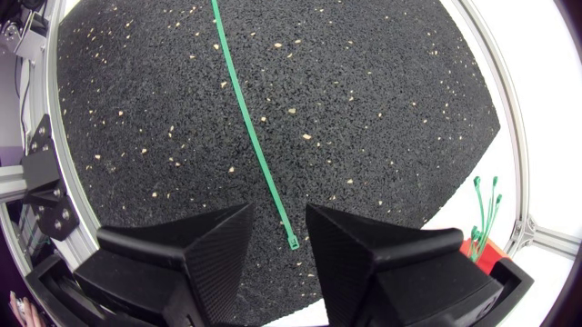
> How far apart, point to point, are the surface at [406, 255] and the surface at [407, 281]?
0.8 centimeters.
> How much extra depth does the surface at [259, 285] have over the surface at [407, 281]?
19.8 centimeters.
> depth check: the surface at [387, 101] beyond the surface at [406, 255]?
Yes.
